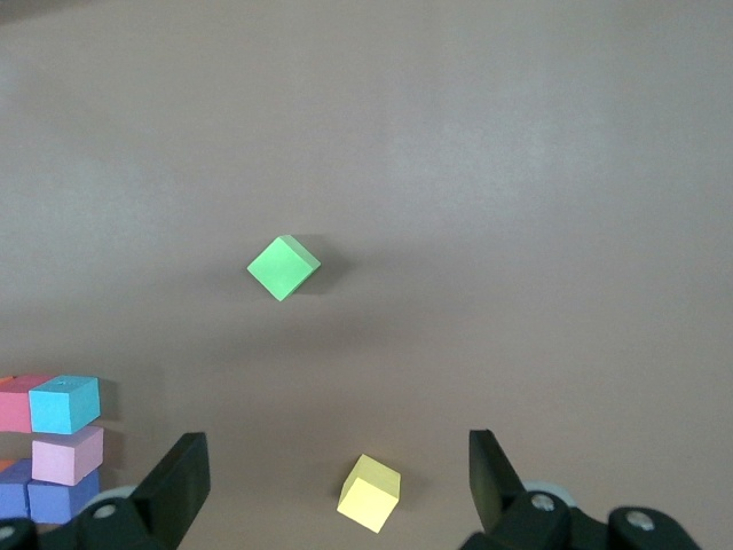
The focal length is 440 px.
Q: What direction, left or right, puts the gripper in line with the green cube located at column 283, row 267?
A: Should be left.
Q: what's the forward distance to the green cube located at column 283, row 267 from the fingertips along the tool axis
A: Around 385 millimeters forward.
